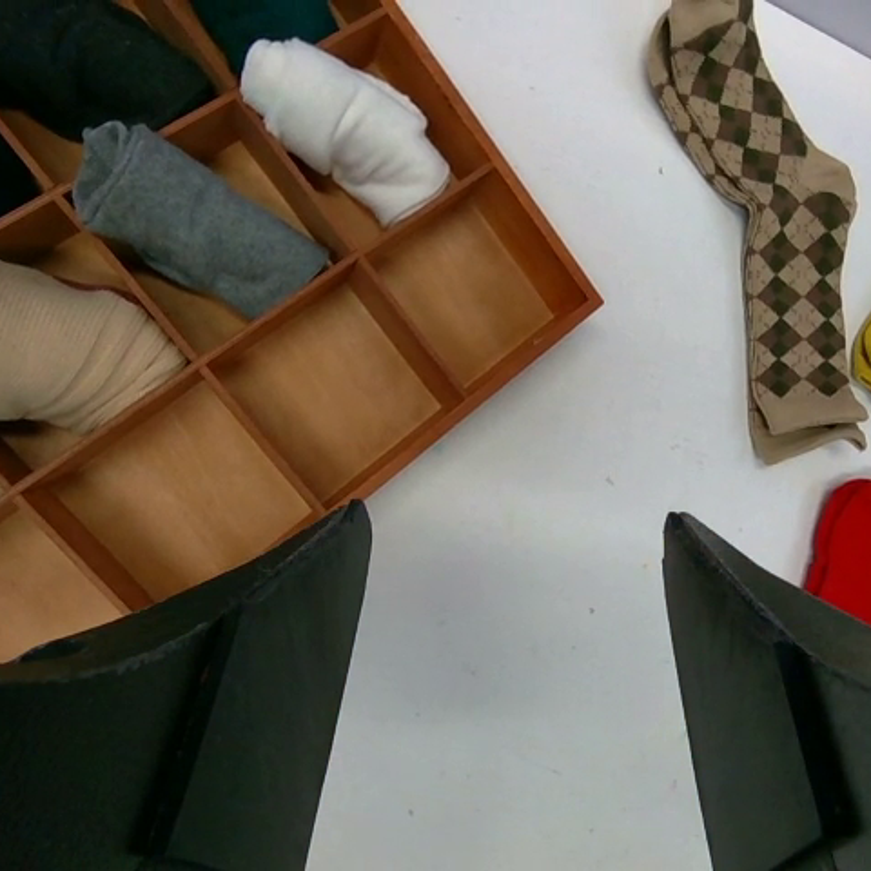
Which vertical edge of the frame is not the closest one to the grey sock near (144, 195), left or right?

right

On a slide of this picture viewed from its printed side, which way from the red knit sock near (842, 494) is the grey sock near (144, 195), right or left?

left

With x increasing rightward, is the step dx from the red knit sock near (842, 494) to the image centre positive?

no

Suppose a lens blur is added that grows stronger with distance from the camera. Which of the grey sock near (144, 195) or the red knit sock near (842, 494) would be less blurred?

the grey sock

